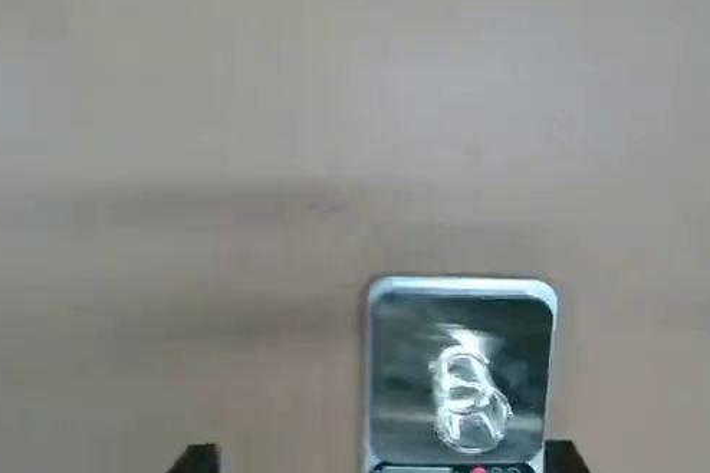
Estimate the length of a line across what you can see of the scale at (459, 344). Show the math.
True size: about 14.0 cm
Edges: (366, 394), (546, 398)
Apparent size = sqrt((546 - 366)^2 + (398 - 394)^2) = 180 px
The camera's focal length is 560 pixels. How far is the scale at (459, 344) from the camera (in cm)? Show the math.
Depth = focal length * true size / apparent size = 560 * 14.0 / 180 = 43.6 cm
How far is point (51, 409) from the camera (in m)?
0.44
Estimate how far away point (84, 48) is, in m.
0.40
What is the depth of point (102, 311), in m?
0.43
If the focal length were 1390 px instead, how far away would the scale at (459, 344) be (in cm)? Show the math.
Depth = focal length * true size / apparent size = 1390 * 14.0 / 180 = 108.1 cm
